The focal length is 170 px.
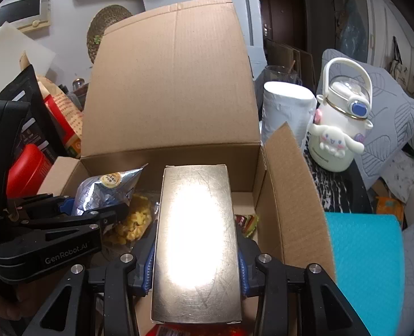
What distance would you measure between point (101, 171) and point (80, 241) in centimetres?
15.8

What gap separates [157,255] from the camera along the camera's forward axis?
0.269 ft

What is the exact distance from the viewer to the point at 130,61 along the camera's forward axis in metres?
0.189

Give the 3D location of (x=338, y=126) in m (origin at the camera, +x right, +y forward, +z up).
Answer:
(0.194, 0.198, 0.065)

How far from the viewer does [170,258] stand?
0.266ft

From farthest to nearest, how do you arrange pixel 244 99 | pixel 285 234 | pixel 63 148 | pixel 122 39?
pixel 63 148, pixel 122 39, pixel 244 99, pixel 285 234

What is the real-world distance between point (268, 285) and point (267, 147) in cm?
12.4

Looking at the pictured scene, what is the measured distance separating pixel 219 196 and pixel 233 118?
9.7 centimetres

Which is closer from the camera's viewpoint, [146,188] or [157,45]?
[157,45]

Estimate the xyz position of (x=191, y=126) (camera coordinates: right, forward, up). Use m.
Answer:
(-0.016, 0.178, 0.043)

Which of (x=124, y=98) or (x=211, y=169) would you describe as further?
(x=124, y=98)

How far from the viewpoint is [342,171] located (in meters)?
0.249

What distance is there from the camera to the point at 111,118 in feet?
0.622

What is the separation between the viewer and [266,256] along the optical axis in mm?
79

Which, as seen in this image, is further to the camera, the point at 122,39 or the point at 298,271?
the point at 122,39

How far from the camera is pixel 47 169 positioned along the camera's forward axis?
170 millimetres

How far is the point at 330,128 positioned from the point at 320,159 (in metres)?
0.068

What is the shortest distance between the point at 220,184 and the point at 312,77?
105.3 cm

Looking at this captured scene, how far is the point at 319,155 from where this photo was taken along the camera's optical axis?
0.832ft

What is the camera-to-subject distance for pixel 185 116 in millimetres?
179

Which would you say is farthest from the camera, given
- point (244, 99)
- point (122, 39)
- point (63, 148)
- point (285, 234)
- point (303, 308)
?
point (63, 148)

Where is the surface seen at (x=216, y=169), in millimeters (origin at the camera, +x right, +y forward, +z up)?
(7, 125, -1)

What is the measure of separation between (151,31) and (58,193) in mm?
256
